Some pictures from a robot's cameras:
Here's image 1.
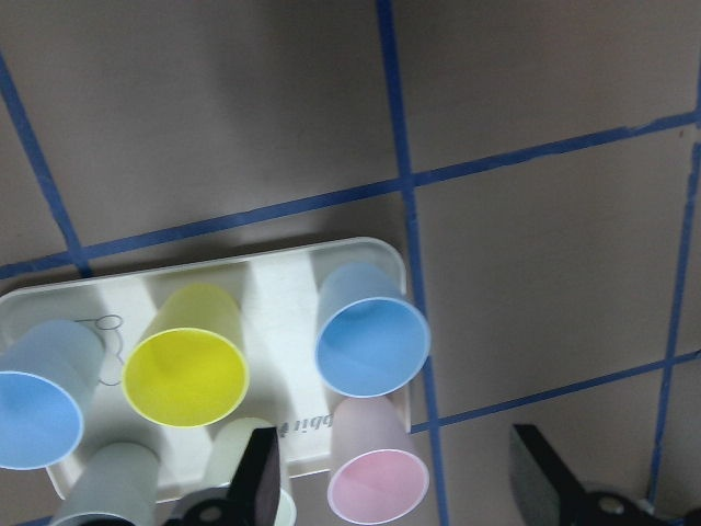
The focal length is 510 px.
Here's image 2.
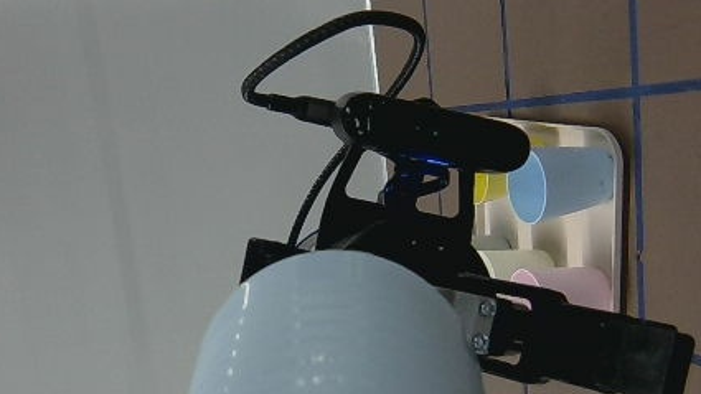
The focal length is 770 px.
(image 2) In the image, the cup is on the right.
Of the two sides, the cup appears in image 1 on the left.
